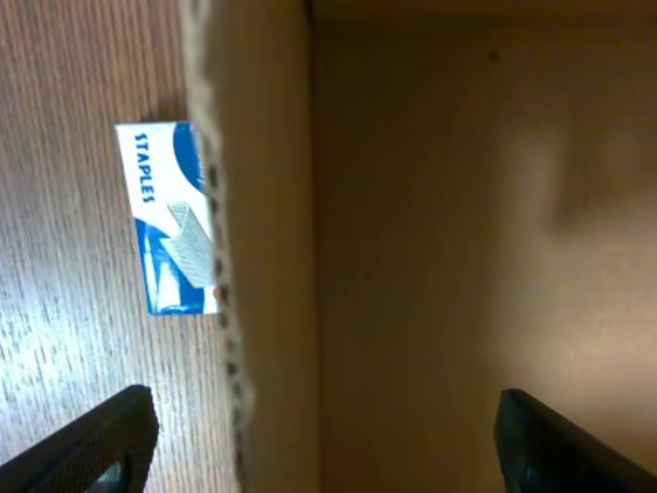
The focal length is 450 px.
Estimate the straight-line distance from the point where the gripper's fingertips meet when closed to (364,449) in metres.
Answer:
0.071

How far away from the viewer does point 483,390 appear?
0.485 ft

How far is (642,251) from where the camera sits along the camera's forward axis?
13.4 centimetres

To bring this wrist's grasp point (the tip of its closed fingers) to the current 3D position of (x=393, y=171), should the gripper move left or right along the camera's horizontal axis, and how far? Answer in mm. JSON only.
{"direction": "right", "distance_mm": 19}

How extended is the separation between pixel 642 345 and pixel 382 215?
3.79 inches

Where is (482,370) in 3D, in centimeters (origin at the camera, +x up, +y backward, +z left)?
(-4.1, -14.6, -5.1)

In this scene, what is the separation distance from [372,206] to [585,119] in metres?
0.064

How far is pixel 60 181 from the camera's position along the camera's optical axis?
0.419ft

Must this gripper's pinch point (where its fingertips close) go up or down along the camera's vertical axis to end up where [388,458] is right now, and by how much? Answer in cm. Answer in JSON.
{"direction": "down", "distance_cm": 4.0}

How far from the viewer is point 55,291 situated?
138 mm

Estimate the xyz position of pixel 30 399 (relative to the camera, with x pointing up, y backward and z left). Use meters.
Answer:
(-0.052, -0.149, 0.101)

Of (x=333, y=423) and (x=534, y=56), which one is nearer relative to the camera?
(x=534, y=56)

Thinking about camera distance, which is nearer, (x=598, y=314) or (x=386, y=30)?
(x=386, y=30)

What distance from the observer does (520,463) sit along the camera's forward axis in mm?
83

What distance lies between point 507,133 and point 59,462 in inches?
4.90

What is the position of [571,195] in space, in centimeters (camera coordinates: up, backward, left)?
(1.5, -12.9, -7.1)

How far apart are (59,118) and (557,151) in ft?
0.461

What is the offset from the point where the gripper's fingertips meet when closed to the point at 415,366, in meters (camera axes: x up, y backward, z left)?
(-0.005, -0.050, -0.029)

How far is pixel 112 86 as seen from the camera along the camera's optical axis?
0.120 metres

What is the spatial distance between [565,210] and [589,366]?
5.5 centimetres

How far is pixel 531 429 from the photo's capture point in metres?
0.079

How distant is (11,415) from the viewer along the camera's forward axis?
0.151 m

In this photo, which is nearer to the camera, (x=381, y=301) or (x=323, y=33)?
(x=323, y=33)

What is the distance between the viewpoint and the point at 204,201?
0.373 ft

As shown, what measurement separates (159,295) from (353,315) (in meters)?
0.058
